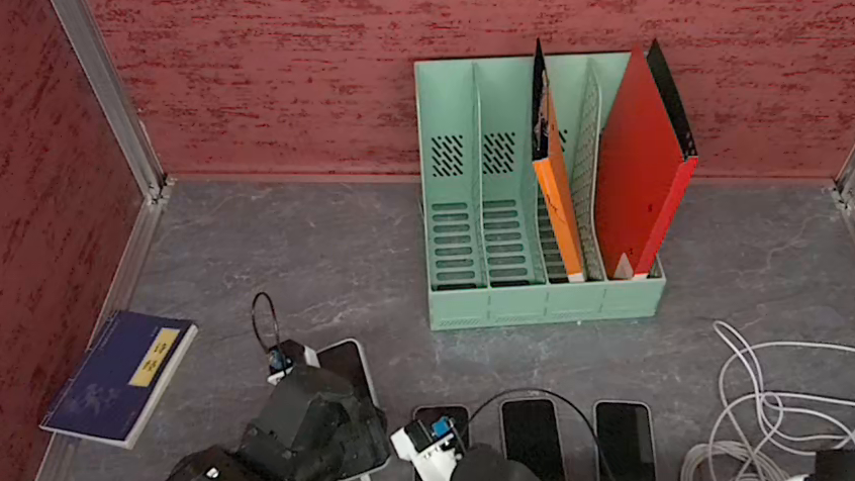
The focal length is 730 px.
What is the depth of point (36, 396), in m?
0.96
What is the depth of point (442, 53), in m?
1.08
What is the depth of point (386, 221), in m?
1.18
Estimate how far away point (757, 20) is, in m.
1.03
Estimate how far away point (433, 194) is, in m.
1.17
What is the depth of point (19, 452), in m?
0.92
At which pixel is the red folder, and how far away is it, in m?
(642, 198), 0.914 m
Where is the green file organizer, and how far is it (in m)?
(494, 259), 1.128 m
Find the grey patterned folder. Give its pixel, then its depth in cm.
(590, 102), 104.9 cm
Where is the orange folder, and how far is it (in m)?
(547, 157), 0.829 m
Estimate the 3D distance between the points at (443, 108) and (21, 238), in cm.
57.3
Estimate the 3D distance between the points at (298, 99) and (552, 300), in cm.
50.5
